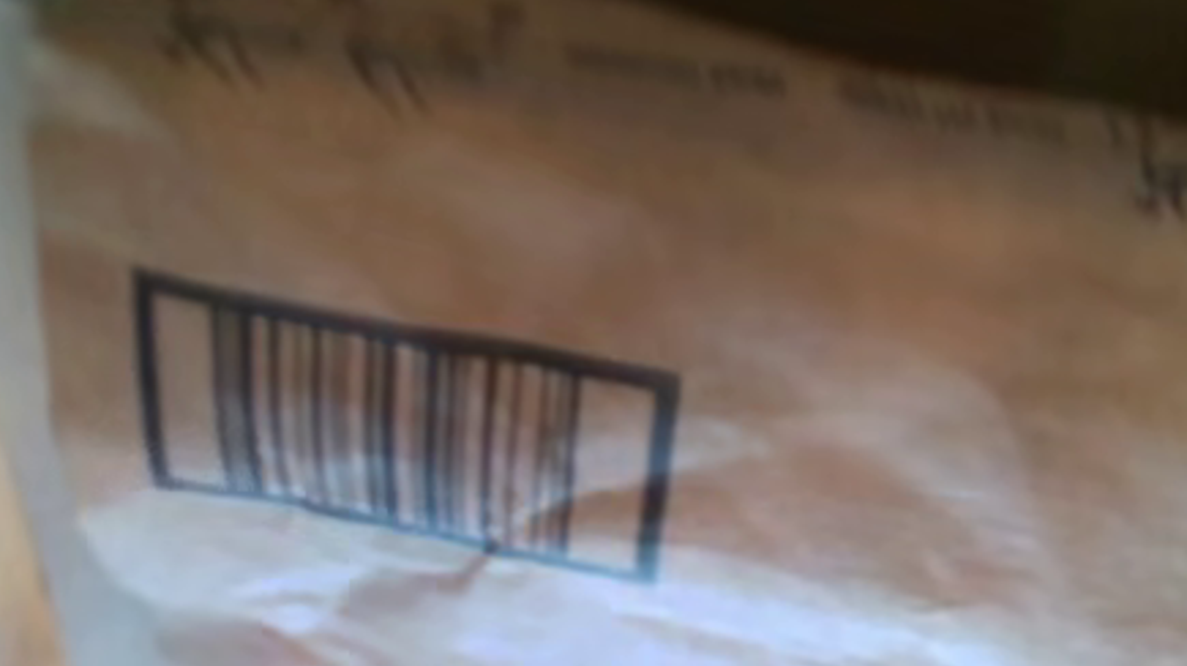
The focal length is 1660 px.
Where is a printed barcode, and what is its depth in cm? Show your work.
Location: (497, 446)
Endpoints: (140, 378), (666, 477)
Size in pixels = √((666 − 140)² + (477 − 378)²) = 535 px
Real size ≈ 7.6 cm
Distance = focal length × real size ÷ size in pixels = 1660 × 7.6 ÷ 535 = 23.6 cm
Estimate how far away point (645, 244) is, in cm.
21.0
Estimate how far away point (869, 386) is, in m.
0.211
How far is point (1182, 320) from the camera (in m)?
0.200
